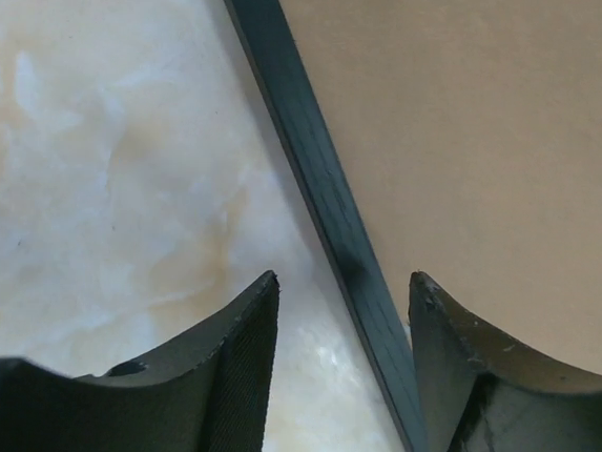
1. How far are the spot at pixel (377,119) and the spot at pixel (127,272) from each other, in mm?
107 mm
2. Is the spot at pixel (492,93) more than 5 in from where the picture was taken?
Yes
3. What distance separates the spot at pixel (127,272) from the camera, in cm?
16.4 cm
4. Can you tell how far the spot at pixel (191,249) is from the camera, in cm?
16.8 cm
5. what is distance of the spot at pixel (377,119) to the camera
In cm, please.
17.4 cm
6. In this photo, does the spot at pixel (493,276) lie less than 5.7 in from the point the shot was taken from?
No
